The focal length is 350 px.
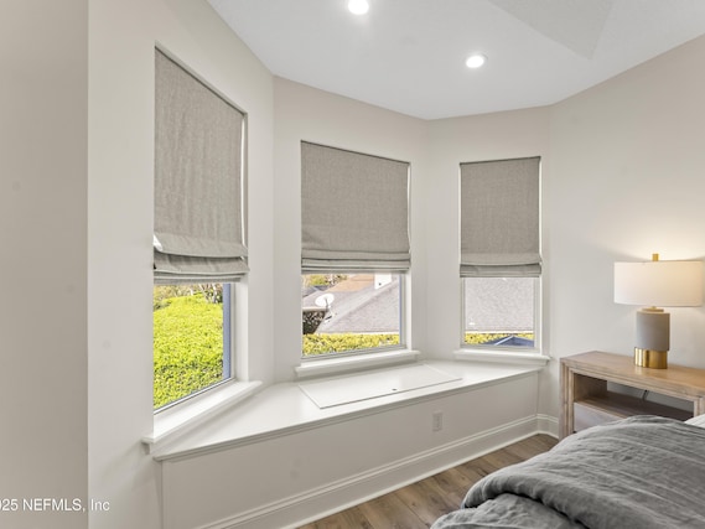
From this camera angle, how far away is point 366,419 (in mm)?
2084

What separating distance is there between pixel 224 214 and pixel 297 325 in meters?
0.94

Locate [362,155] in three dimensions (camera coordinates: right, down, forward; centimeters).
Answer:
(9, -87, 282)

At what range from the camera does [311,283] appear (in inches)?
106

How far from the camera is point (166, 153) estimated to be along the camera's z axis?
165cm

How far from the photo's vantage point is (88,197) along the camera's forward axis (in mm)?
1210

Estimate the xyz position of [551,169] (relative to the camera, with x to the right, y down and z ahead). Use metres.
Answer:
(1.64, -0.78, 2.82)

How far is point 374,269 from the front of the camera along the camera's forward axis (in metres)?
2.85

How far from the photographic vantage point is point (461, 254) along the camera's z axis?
3.03 metres

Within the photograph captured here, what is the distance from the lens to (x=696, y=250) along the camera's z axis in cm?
201

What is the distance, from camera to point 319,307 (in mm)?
2715

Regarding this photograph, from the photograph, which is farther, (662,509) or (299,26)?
(299,26)

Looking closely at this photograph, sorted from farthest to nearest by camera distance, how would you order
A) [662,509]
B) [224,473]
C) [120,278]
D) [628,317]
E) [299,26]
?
[628,317]
[299,26]
[224,473]
[120,278]
[662,509]

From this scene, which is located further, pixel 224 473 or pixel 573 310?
pixel 573 310

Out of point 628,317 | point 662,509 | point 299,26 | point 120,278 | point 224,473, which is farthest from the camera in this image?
point 628,317

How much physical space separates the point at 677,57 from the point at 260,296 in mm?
3007

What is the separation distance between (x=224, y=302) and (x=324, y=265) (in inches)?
29.9

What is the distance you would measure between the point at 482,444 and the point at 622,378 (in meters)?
1.07

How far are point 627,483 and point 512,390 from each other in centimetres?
204

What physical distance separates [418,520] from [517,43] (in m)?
2.76

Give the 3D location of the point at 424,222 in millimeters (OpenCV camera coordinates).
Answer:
(643, -373, 3105)

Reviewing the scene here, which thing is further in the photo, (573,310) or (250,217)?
(573,310)

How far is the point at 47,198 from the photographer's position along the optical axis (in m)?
1.16
